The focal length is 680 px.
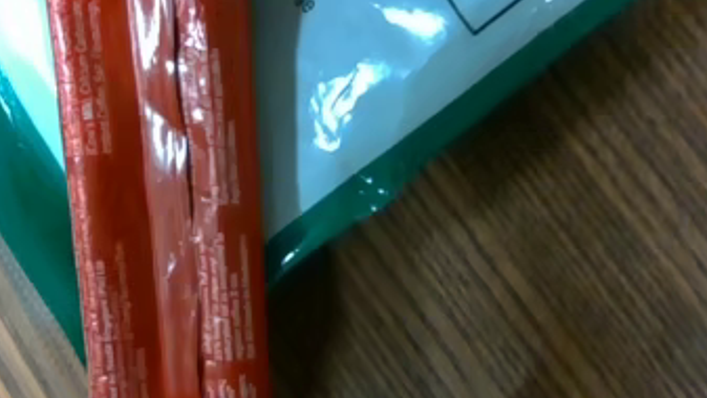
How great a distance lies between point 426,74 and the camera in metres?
0.078

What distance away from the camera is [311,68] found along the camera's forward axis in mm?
84

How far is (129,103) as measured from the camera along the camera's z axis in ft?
0.287

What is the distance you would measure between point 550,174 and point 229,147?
0.139 feet

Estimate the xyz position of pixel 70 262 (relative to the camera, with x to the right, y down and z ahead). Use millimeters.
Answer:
(-43, 10, 99)

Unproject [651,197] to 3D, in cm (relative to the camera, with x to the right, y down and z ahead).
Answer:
(3.7, 0.0, 9.1)

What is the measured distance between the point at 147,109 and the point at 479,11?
0.042 meters

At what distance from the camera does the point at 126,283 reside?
88 millimetres

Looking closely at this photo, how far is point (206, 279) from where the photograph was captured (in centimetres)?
8.7

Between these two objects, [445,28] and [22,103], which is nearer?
[445,28]

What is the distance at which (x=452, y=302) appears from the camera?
10.0cm

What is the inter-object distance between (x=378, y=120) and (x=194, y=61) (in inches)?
0.94

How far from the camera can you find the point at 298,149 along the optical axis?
0.087m

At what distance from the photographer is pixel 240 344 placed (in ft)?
0.285

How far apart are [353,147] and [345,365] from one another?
0.126 ft

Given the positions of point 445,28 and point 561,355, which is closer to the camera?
point 445,28

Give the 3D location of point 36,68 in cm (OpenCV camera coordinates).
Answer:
(-4.8, -2.0, 9.8)

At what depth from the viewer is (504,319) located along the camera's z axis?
0.320 feet

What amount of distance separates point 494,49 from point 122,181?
1.93 inches
